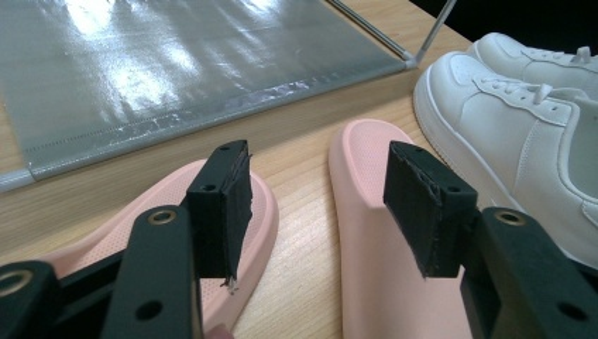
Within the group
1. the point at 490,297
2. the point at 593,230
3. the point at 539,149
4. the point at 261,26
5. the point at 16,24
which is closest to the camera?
the point at 490,297

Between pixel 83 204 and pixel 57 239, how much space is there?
27 mm

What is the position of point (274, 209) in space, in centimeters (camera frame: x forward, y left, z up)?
(21.2, 1.7, -2.8)

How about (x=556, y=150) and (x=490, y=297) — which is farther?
(x=556, y=150)

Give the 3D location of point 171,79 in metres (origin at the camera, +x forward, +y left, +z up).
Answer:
(0.299, 0.125, 0.088)

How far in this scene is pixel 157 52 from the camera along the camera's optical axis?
32.0 cm

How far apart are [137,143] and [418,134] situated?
27.9cm

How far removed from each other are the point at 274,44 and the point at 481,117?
0.250m

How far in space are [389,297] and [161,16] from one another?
38.5cm

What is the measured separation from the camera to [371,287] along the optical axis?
176 mm

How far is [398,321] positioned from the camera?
0.499ft

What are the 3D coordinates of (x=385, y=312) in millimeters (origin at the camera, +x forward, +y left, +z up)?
(159, -45, -75)

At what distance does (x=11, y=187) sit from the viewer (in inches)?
7.80

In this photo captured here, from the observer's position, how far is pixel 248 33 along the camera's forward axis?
15.24 inches

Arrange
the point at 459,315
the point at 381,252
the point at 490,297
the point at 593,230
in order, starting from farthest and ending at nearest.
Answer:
the point at 593,230, the point at 381,252, the point at 459,315, the point at 490,297

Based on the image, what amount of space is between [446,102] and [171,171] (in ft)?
0.908

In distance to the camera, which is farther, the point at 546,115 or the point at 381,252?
the point at 546,115

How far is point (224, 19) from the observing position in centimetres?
39.4

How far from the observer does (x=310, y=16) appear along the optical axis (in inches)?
18.12

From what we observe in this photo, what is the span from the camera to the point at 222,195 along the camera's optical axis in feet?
0.257

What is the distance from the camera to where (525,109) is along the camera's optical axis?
25.7 cm

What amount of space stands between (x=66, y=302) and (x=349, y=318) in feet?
0.514

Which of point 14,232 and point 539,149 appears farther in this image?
point 539,149
